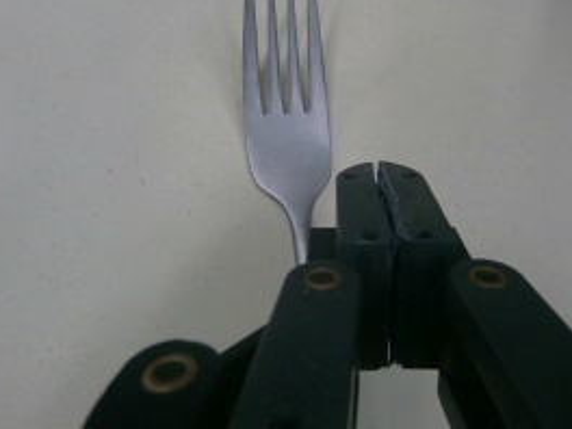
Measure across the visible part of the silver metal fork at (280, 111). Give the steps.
True size ≈ 2.5 cm
Opposite edges: (243, 111), (328, 111)
Size in the image = 328 − 243 = 85 px
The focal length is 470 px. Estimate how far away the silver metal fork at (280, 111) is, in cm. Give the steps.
Distance from the camera = focal length × true size / size in the image = 470 × 2.5 / 85 = 13.8 cm
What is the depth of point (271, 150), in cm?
13.4
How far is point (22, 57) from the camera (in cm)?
12.9
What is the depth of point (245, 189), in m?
0.13
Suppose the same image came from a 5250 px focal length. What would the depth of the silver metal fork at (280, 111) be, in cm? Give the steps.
Distance from the camera = focal length × true size / size in the image = 5250 × 2.5 / 85 = 154.4 cm
